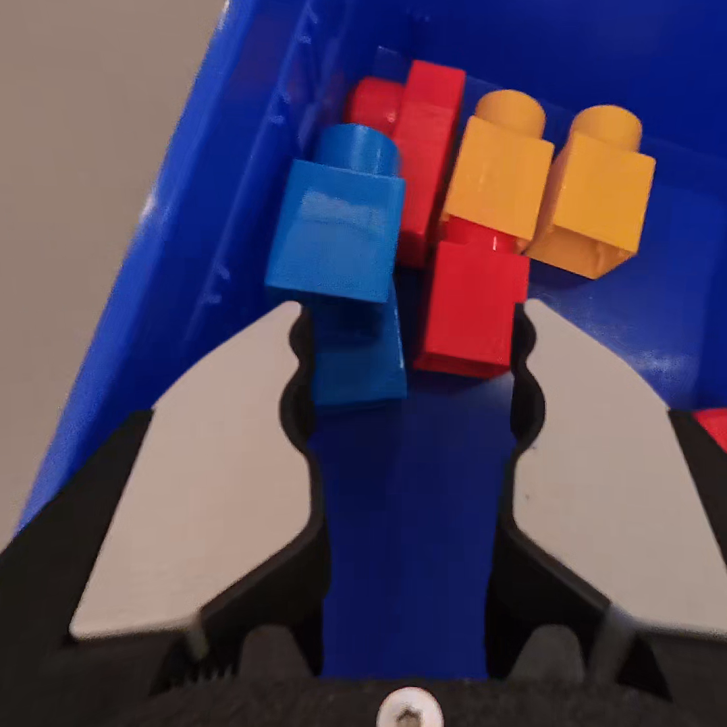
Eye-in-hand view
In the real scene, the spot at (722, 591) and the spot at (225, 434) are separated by 7.1 cm, point to point.
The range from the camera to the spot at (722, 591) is 6.0 cm.
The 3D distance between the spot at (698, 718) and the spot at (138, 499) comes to 7.1 cm.
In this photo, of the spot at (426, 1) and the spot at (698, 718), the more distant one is the spot at (426, 1).
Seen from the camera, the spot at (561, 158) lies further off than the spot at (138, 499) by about 11.0 cm.
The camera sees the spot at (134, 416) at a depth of 9.5 cm.
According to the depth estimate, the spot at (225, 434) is 8.9 cm from the camera.
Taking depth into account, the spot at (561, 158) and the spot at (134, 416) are 16.8 cm apart.
